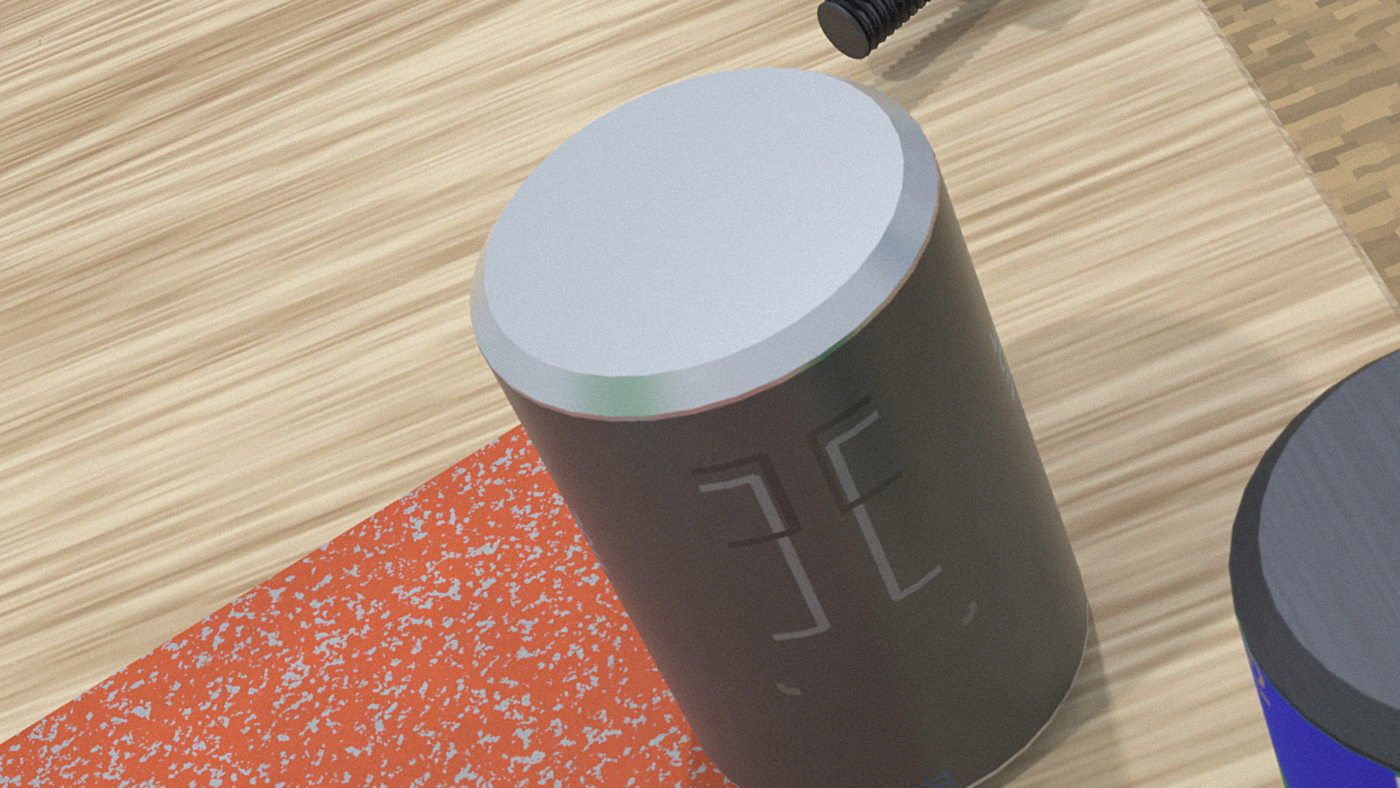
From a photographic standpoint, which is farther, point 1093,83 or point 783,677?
point 1093,83

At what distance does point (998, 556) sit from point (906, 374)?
0.05 meters

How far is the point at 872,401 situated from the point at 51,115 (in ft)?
1.25

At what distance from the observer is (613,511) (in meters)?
0.36

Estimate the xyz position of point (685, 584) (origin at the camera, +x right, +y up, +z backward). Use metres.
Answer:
(-0.002, -0.029, -0.369)

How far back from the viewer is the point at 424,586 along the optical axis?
0.49m

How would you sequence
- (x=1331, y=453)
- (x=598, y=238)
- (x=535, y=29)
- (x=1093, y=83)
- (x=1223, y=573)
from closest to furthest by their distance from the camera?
(x=1331, y=453), (x=598, y=238), (x=1223, y=573), (x=1093, y=83), (x=535, y=29)

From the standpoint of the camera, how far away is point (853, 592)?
0.37m

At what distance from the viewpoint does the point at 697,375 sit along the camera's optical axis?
33.7 cm

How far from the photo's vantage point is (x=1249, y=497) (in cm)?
27.7

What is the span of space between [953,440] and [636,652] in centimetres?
11.3

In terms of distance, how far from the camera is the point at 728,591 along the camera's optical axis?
0.37m

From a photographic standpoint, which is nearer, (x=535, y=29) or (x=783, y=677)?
(x=783, y=677)

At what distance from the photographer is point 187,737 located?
0.48m

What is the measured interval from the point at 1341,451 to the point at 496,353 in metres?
0.13

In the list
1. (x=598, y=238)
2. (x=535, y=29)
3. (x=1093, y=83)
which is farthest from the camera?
(x=535, y=29)

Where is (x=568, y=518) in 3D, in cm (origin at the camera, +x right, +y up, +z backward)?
(-2.6, -2.5, -48.6)

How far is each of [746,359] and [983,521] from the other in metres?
0.06

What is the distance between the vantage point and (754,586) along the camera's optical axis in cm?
36.5

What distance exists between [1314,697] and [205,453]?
333 mm

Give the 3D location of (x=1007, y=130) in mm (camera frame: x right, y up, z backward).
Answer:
(66, 57, -524)

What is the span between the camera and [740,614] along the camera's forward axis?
1.215ft
